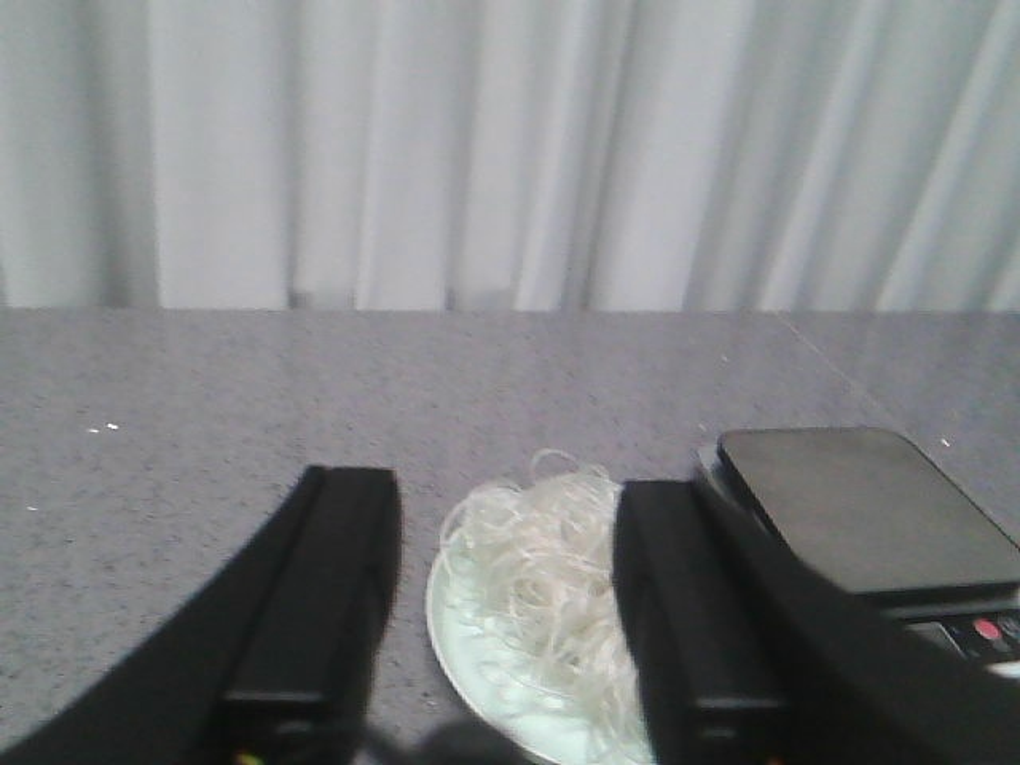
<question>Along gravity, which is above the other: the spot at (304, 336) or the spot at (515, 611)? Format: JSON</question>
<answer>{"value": "spot at (515, 611)"}</answer>
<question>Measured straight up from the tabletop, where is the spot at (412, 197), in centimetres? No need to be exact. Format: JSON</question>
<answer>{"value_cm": 11}</answer>
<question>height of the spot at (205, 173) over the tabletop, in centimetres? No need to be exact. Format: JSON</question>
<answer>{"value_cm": 12}</answer>
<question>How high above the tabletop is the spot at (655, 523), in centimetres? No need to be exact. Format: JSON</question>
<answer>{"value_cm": 24}</answer>
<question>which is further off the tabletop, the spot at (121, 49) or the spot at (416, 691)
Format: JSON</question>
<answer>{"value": "spot at (121, 49)"}</answer>
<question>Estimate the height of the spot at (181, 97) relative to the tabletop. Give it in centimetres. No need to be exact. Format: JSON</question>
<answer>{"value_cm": 18}</answer>
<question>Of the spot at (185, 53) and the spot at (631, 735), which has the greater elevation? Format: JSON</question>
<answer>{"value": "spot at (185, 53)"}</answer>
